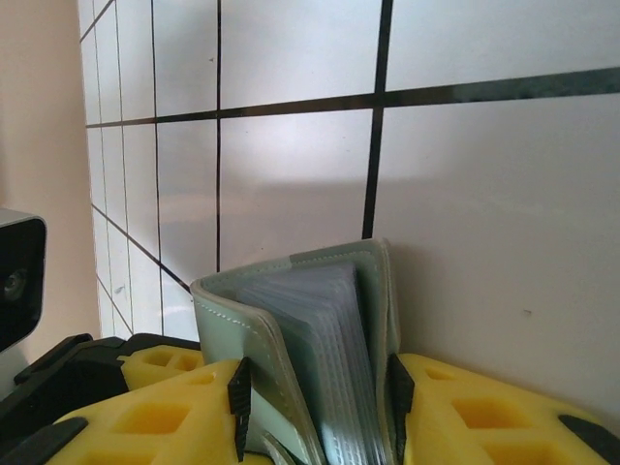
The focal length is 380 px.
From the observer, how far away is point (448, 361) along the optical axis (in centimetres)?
9.1

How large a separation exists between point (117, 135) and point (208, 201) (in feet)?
0.690

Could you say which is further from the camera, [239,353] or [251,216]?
[251,216]

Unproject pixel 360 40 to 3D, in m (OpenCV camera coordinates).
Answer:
(0.014, -0.053, 0.103)

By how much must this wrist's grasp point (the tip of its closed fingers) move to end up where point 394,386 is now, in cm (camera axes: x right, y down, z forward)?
(1.7, 0.0, -0.6)

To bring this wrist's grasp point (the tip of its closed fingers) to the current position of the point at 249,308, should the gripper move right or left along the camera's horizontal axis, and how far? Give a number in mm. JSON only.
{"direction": "left", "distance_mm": 17}

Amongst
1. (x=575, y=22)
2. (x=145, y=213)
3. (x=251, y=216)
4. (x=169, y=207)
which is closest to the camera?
(x=575, y=22)

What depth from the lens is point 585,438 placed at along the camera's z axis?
56 millimetres

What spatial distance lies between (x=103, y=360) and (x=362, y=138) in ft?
0.409

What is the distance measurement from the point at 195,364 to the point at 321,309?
88 mm

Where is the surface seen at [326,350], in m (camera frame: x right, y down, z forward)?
(0.004, 0.026, 0.086)

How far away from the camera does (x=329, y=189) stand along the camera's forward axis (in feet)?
0.390

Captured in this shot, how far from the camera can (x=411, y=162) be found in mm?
94

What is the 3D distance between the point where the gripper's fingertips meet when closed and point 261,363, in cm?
1.4

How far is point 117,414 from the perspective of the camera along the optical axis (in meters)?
0.065

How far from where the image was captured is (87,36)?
0.424m

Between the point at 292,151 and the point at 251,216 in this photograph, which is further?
the point at 251,216

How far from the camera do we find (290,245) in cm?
14.0

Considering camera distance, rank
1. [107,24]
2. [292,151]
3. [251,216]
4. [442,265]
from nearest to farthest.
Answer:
[442,265] → [292,151] → [251,216] → [107,24]

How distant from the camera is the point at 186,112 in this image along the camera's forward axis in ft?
0.684

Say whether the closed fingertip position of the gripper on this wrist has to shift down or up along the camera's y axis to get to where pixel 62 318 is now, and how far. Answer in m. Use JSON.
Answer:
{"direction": "down", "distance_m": 0.088}

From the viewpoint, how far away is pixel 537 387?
0.075 meters

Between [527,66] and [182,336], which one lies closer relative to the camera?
[527,66]

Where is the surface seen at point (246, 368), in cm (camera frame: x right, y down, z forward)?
(-1.5, 3.2, 9.3)

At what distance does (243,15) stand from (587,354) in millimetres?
157

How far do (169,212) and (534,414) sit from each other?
9.06 inches
